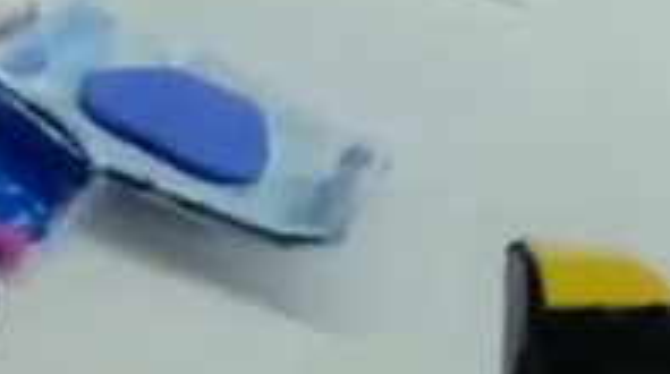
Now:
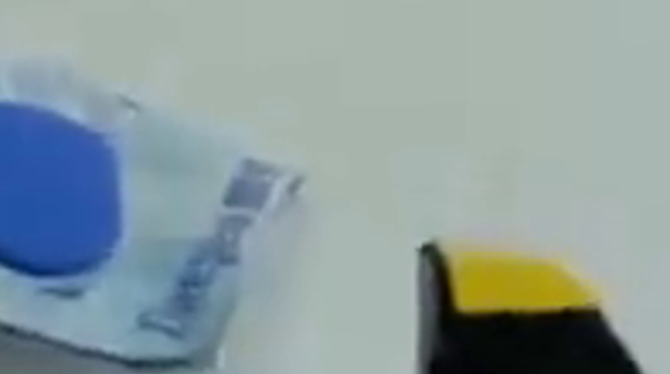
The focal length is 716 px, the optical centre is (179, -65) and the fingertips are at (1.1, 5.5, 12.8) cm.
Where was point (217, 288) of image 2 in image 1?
[339, 207]
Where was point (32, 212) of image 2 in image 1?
[202, 141]
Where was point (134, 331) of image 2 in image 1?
[281, 221]
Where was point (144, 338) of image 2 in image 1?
[289, 225]
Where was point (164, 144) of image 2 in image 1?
[300, 118]
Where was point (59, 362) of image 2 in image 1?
[217, 245]
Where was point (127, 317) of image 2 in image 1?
[275, 213]
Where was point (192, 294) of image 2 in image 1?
[321, 207]
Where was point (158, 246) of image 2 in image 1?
[294, 178]
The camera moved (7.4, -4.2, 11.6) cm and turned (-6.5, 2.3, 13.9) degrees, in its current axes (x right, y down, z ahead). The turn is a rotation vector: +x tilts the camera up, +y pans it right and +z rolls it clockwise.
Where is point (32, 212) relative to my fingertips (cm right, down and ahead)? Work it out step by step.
In image 1: (202, 141)
Lens distortion: too large to triangulate
Estimated depth ≈ 23.9 cm
Right of the camera ≈ -5.3 cm
Down from the camera ≈ 9.9 cm
Offset = (right, down, depth) − fingertips = (-5.3, 9.9, 23.9) − (1.1, 5.5, 12.8) = (-6.4, 4.4, 11.1) cm
Between the fingers? no
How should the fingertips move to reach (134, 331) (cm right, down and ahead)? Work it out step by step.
In image 1: (281, 221)
Lens distortion: too large to triangulate
Estimated depth ≈ 19.1 cm
Right of the camera ≈ -1.4 cm
Down from the camera ≈ 11.9 cm
Offset = (right, down, depth) − fingertips = (-1.4, 11.9, 19.1) − (1.1, 5.5, 12.8) = (-2.5, 6.4, 6.3) cm
Between the fingers? no
